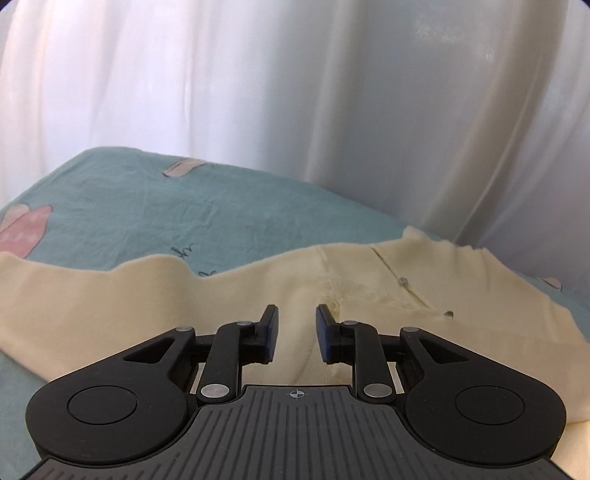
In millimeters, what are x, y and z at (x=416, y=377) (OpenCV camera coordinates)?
(35, 39, 67)

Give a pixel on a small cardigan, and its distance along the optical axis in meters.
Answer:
[258, 295], 0.177 meters

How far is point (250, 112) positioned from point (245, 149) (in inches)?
2.34

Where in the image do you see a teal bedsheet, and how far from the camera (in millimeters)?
(129, 207), 225 millimeters

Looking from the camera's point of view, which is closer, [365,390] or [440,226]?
[365,390]

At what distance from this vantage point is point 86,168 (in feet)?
0.911

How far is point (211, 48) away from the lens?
12.35 inches

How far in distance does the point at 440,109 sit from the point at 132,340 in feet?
1.283

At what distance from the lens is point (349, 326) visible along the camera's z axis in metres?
0.101

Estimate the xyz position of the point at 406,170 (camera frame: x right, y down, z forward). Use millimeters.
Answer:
(150, -102, 347)

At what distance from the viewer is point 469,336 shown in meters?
0.184

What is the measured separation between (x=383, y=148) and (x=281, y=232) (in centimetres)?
20.5

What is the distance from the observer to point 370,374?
2.61 inches

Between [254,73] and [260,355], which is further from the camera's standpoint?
[254,73]

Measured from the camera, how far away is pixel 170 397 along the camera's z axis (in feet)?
0.177

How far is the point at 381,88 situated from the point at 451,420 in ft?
1.146

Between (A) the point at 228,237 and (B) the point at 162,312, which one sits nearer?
(B) the point at 162,312

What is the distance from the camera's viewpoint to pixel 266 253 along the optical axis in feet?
0.687

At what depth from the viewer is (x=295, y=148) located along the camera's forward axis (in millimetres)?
382
